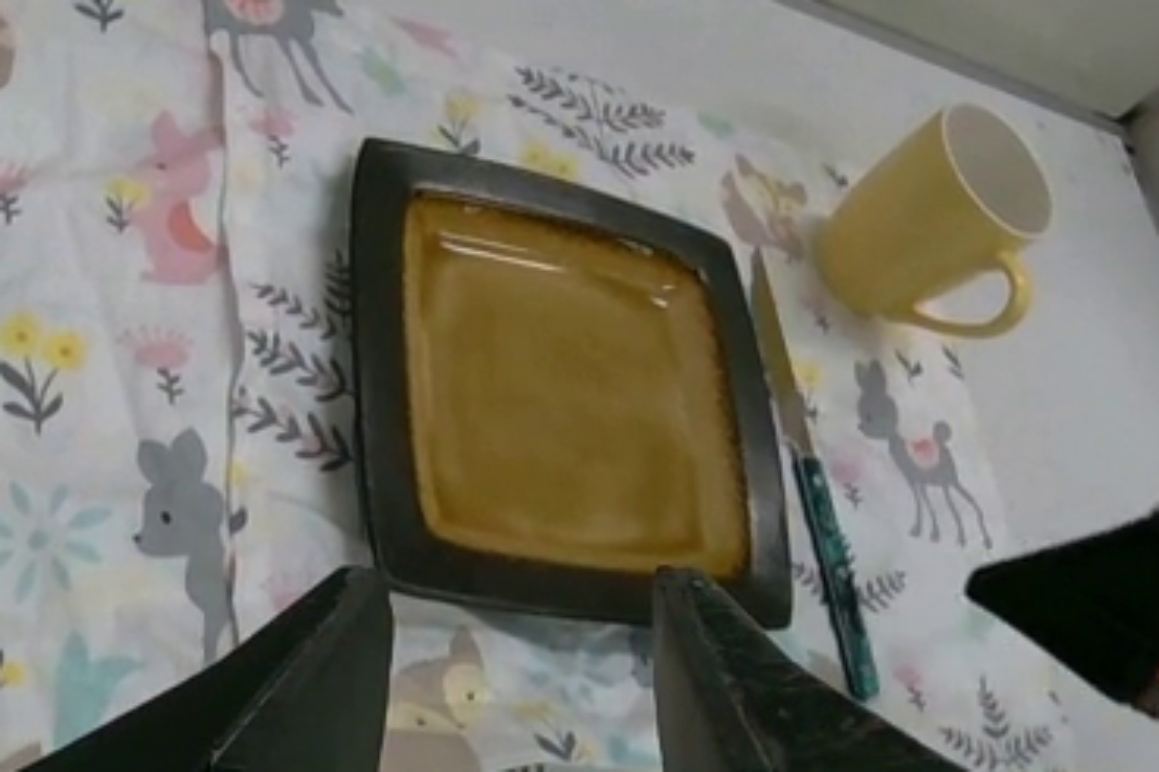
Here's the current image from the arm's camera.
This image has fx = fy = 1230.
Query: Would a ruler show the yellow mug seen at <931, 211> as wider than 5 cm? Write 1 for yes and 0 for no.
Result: 1
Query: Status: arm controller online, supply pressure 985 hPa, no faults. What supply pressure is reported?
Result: The reported supply pressure is 985 hPa.
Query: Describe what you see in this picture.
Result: A gripper reaches towards a square plate with a dark rim, with a knife and a yellow mug beside it on a cloth printed with animals and plants.
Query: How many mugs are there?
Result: There is one mug.
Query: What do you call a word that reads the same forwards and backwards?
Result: It is called a palindrome.
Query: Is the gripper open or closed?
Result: It is open.
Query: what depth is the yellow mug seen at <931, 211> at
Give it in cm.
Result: around 59 cm
